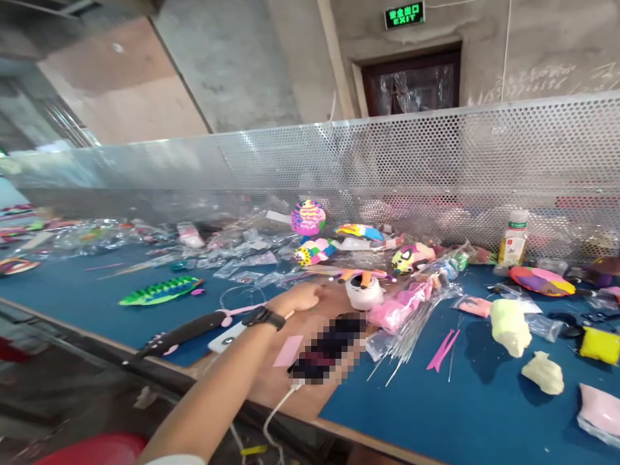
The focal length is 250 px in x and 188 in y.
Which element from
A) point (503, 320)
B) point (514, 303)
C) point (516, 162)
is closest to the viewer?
point (503, 320)

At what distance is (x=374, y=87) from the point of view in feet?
7.807

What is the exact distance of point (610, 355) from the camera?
226mm

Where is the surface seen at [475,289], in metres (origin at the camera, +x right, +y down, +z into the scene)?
(0.370, 0.175, 0.478)

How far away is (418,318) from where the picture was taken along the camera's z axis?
444mm

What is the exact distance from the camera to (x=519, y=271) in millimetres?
457

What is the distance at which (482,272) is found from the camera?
1.742ft

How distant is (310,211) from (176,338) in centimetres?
54.1

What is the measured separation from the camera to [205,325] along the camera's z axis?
0.624m

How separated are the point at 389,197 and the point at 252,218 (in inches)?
23.17

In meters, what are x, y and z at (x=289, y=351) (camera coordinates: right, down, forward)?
(-0.036, 0.288, 0.480)

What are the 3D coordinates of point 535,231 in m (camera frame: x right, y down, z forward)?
(0.639, -0.012, 0.556)

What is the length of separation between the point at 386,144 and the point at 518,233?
0.465 m

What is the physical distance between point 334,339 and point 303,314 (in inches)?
5.18

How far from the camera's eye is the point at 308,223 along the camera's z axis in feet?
2.964

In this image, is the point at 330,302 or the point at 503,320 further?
the point at 330,302

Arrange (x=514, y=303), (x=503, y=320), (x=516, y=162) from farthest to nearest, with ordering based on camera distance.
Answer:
(x=516, y=162) → (x=514, y=303) → (x=503, y=320)

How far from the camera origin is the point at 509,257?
1.686 feet

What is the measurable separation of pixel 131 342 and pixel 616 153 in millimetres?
1273

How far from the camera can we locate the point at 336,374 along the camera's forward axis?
407 millimetres

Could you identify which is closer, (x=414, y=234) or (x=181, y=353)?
(x=181, y=353)

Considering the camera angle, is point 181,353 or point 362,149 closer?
point 181,353

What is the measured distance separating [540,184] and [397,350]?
670 millimetres
